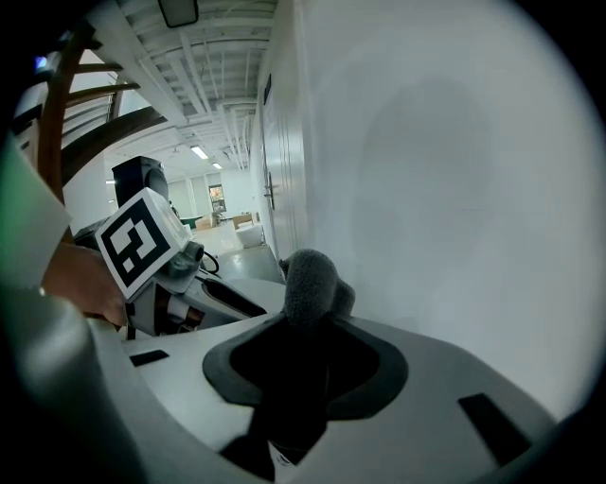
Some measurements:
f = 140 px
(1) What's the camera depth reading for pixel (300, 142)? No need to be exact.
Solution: Approximately 47 cm
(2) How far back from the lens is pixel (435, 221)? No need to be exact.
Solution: Approximately 15 cm
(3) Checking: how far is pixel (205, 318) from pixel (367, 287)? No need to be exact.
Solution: Approximately 30 cm
